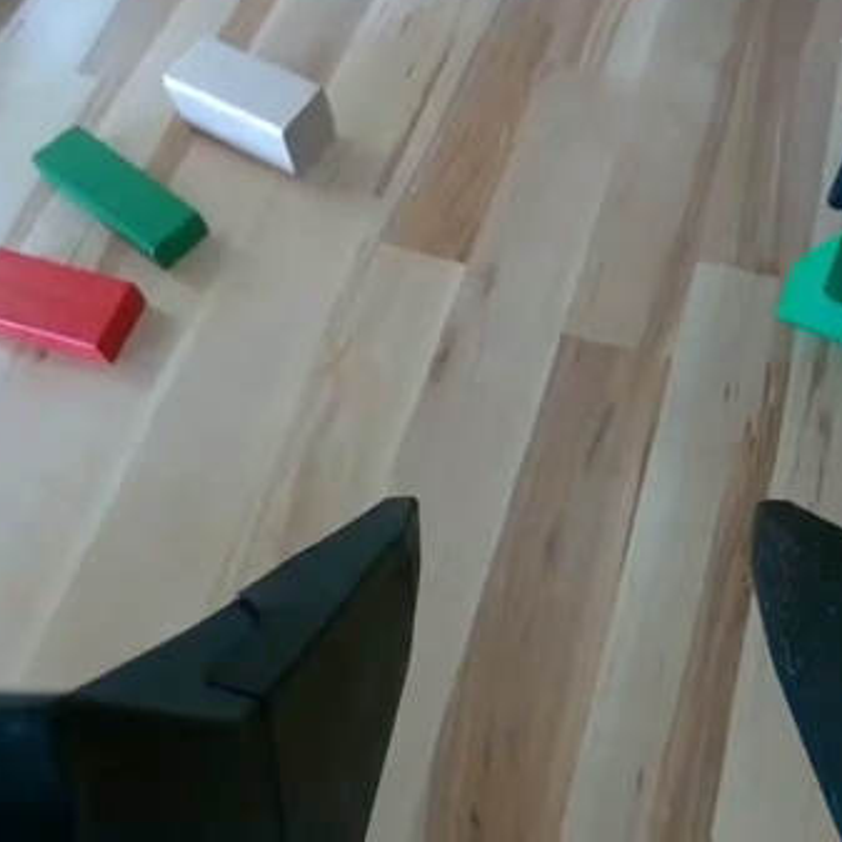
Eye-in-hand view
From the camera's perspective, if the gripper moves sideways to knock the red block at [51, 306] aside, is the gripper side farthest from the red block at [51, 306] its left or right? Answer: Right
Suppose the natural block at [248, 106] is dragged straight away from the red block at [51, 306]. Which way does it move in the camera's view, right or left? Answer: Right
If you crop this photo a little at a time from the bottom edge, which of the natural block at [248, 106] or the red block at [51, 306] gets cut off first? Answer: The red block
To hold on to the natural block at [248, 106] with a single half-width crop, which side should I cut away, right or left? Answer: Right
